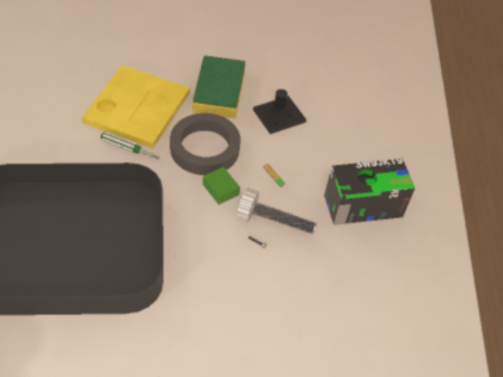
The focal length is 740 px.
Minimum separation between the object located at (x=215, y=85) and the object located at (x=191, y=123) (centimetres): 1.7
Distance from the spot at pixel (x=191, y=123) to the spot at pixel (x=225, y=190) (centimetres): 14.1
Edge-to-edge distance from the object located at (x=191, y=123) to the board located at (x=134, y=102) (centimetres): 1.8
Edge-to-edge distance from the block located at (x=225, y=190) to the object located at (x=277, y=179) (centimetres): 5.9
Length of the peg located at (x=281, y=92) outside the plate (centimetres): 2.8
